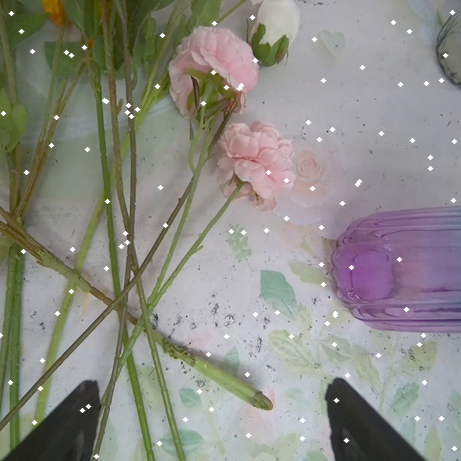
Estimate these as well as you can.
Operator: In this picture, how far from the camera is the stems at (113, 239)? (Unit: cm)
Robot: 24 cm.
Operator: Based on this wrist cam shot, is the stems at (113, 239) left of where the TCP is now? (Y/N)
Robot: Y.
